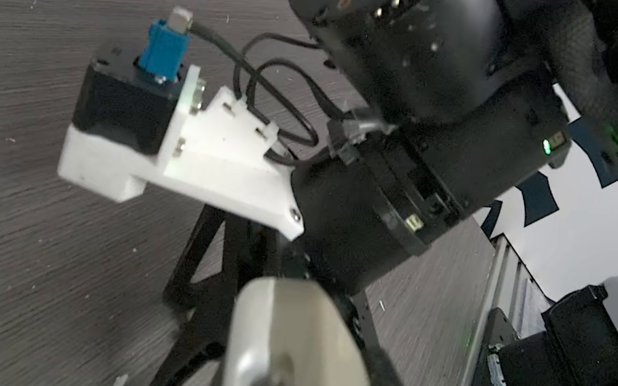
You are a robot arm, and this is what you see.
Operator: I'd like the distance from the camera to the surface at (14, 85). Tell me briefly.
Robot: It's about 24.7 cm away.
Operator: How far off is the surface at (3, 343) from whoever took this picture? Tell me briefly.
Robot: The depth is 19.8 cm.
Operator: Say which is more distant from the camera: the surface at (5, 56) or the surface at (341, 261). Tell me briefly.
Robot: The surface at (5, 56) is the farther one.
